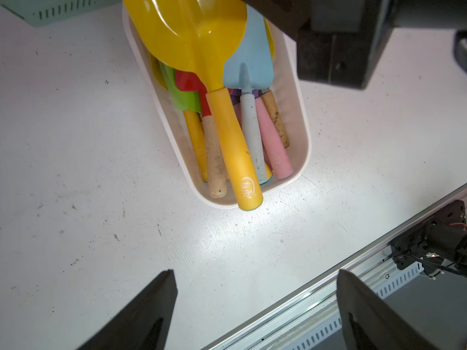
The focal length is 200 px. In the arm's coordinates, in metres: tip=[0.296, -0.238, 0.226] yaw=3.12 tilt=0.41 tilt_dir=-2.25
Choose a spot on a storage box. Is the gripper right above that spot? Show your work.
Storage box: pixel (285, 88)
Where the gripper would land: (222, 197)
Gap right in the image ≈ 0.089 m
Gap up in the image ≈ 0.129 m
Image right, in the arm's axes = (cos(yaw), sin(yaw)) = (cos(3.12), sin(3.12)) = (-1.000, 0.022)
Image up, in the arm's axes = (-sin(yaw), cos(yaw)) = (-0.022, -1.000)
Move = gap right · image right + gap up · image up = 0.089 · (-1.000, 0.022) + 0.129 · (-0.022, -1.000) = (-0.092, -0.127) m
Goal = tip + move = (0.296, -0.238) + (-0.092, -0.127) = (0.204, -0.365) m
Length of the move = √((-0.092)² + (-0.127)²) = 0.157 m
Lined up (within 0.02 m)? 0.157 ≥ 0.02, so no
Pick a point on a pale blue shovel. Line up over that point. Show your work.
Pale blue shovel: pixel (248, 67)
Where the gripper would land: (222, 197)
Gap right in the image ≈ 0.037 m
Gap up in the image ≈ 0.146 m
Image right, in the arm's axes = (cos(yaw), sin(yaw)) = (cos(3.12), sin(3.12)) = (-1.000, 0.022)
Image up, in the arm's axes = (-sin(yaw), cos(yaw)) = (-0.022, -1.000)
Move = gap right · image right + gap up · image up = 0.037 · (-1.000, 0.022) + 0.146 · (-0.022, -1.000) = (-0.040, -0.145) m
Goal = tip + move = (0.296, -0.238) + (-0.040, -0.145) = (0.256, -0.383) m
Length of the move = √((-0.040)² + (-0.145)²) = 0.150 m
Lined up to begin with (within 0.02 m)? 0.150 ≥ 0.02, so no
